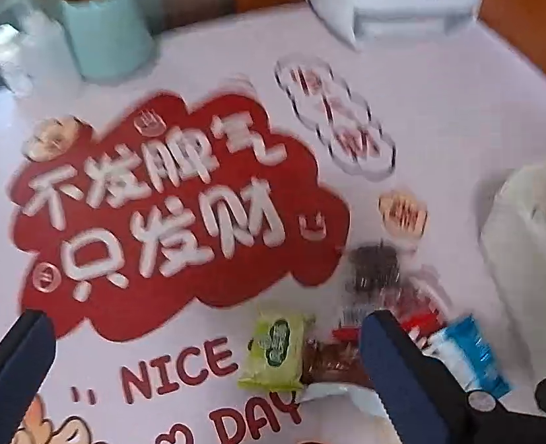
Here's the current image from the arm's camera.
Comparing point column 391, row 107 and the green packet located at column 275, row 348, the more distant object is point column 391, row 107.
Point column 92, row 267 appears at a camera distance of 34 centimeters.
Of point column 342, row 236 and point column 294, row 373, the one with the larger depth is point column 342, row 236.
